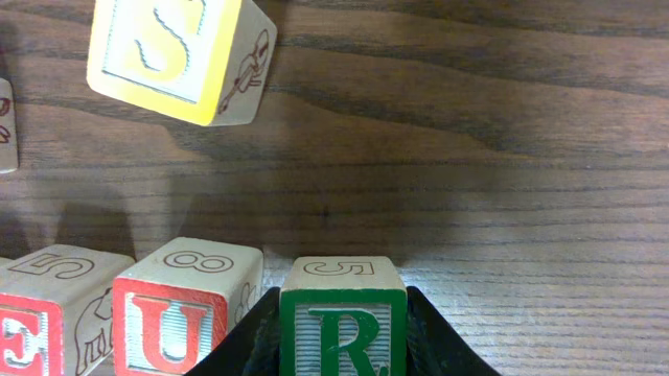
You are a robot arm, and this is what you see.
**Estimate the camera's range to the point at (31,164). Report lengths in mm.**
111

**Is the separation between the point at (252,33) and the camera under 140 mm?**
Yes

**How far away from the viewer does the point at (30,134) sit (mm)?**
109

